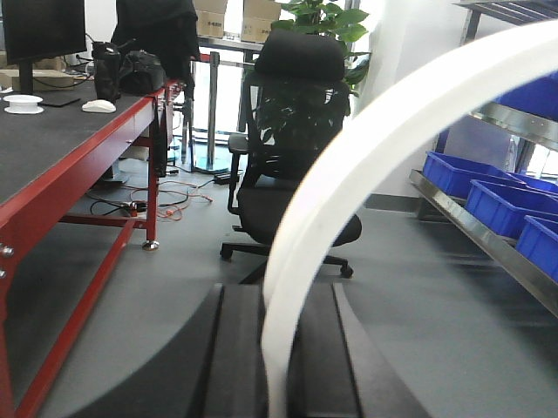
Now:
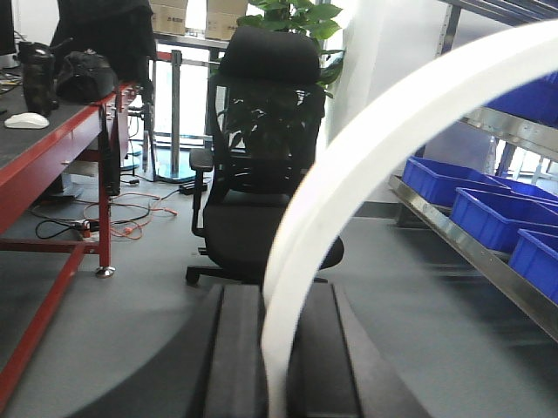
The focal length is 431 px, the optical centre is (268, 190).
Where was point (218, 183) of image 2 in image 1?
[251, 168]
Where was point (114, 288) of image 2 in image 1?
[158, 259]
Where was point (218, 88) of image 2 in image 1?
[251, 87]
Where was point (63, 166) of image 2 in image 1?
[126, 145]
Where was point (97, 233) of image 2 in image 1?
[143, 213]
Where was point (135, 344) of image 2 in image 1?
[177, 304]
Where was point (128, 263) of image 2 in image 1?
[170, 239]
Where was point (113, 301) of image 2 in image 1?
[158, 269]
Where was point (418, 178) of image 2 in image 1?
[437, 171]
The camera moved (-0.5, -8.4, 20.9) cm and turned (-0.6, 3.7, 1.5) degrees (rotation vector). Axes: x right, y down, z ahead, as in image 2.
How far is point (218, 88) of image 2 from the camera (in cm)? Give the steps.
Same point in image 1: (251, 87)
Lens distortion: small
Without the rotation = (251, 87) rotated by (0.6, -3.7, -1.5) degrees = (220, 83)
Parallax in y = 83 - 88 = -5 px, too small to triangulate
Depth by eye ≈ 168.1 cm
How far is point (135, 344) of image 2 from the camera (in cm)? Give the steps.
Same point in image 1: (177, 304)
Lens distortion: small
Without the rotation = (177, 304) rotated by (0.6, -3.7, -1.5) degrees = (151, 304)
Parallax in y = 304 - 344 = -40 px
Pixels from centre = 304 - 190 = 114 px
Depth = (focal length · move down - pixels from centre · move ahead) / parallax = (431 · (-8.4) - 114 · 20.9) / (-40) = (-3620.4 - 2382.6) / (-40) = -6003 / (-40) = 150.1 cm
